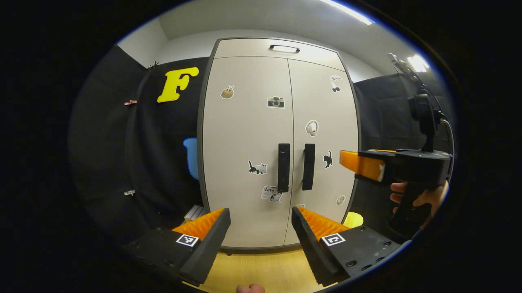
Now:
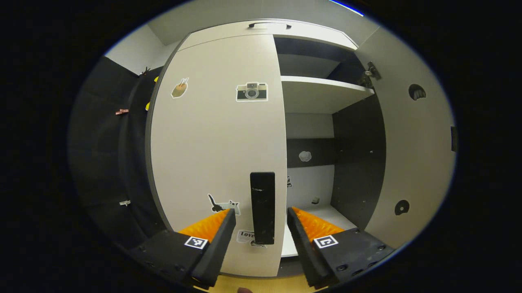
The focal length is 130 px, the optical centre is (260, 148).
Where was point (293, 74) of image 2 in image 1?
hidden
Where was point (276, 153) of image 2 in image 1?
[288, 136]
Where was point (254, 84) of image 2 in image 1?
[277, 98]
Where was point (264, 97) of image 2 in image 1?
[282, 106]
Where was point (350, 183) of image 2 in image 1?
hidden
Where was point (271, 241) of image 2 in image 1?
[287, 189]
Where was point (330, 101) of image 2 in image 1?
hidden
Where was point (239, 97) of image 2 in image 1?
[269, 104]
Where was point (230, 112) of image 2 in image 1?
[264, 113]
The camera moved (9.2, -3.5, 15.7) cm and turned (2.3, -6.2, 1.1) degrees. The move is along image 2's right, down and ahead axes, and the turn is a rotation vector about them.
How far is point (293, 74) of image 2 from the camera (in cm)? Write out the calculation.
Same point in image 1: hidden, so can't triangulate
Estimated depth ~ 41.9 cm
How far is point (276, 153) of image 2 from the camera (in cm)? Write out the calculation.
Same point in image 1: (288, 136)
Lens distortion: small
With the camera's turn undone = (288, 136) rotated by (-2.3, 6.2, -1.1) degrees = (303, 140)
Shift in x = 303 - 276 = 27 px
Pixels from centre = 303 - 260 = 43 px
Depth = (focal length * move right - pixels from centre * move ahead) / shift = (130 * 9.2 - 43 * 15.7) / 27 = (1196 - 675.1) / 27 = 520.9 / 27 = 19.3 cm
